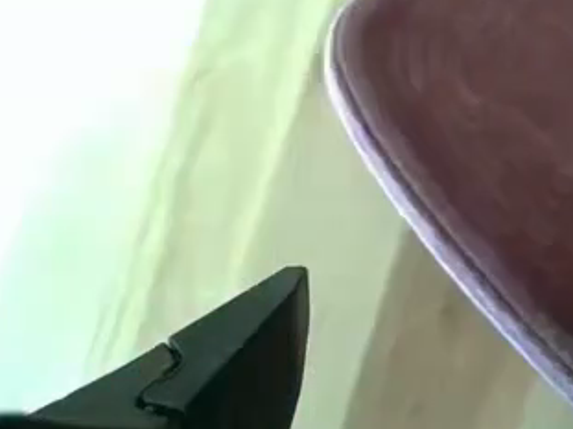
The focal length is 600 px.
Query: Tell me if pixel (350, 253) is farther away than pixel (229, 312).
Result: Yep.
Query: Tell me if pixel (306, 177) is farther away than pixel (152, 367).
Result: Yep.
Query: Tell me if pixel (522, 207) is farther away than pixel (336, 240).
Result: Nope.
